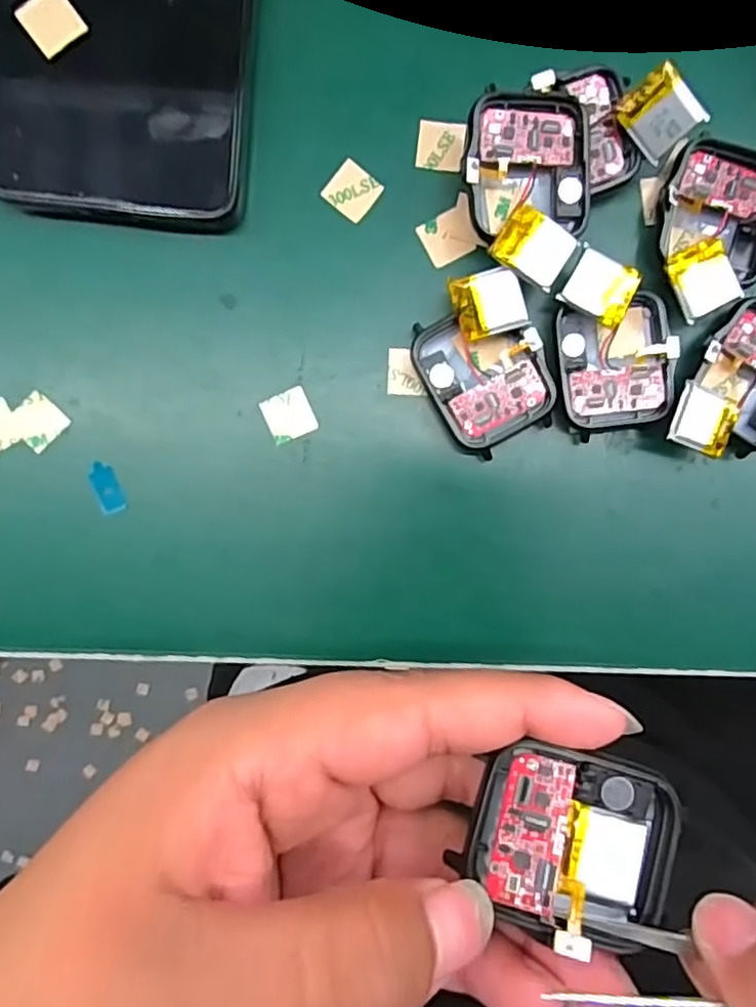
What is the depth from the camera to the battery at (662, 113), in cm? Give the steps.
Edges: (631, 139), (690, 88)
Real size parallel to the image plane ≈ 2.4 cm
Size in pixels = √((690 - 631)² + (139 - 88)²) = 78 px
Focal length ≈ 660 px
Distance = focal length × real size / size in pixels = 660 × 2.4 / 78 = 20.3 cm
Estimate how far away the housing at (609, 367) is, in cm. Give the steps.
Edges: (637, 292), (637, 427)
Real size parallel to the image plane ≈ 4.5 cm
Size in pixels = 427 - 292 = 135 px
Distance = focal length × real size / size in pixels = 660 × 4.5 / 135 = 22.0 cm
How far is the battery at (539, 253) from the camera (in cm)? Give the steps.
Edges: (502, 226), (566, 266)
Real size parallel to the image plane ≈ 2.3 cm
Size in pixels = √((566 - 502)² + (266 - 226)²) = 75 px
Distance = focal length × real size / size in pixels = 660 × 2.3 / 75 = 20.2 cm
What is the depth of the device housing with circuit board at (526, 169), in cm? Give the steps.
Edges: (491, 88), (491, 242)
Real size parallel to the image plane ≈ 4.7 cm
Size in pixels = 242 - 88 = 154 px
Distance = focal length × real size / size in pixels = 660 × 4.7 / 154 = 20.1 cm
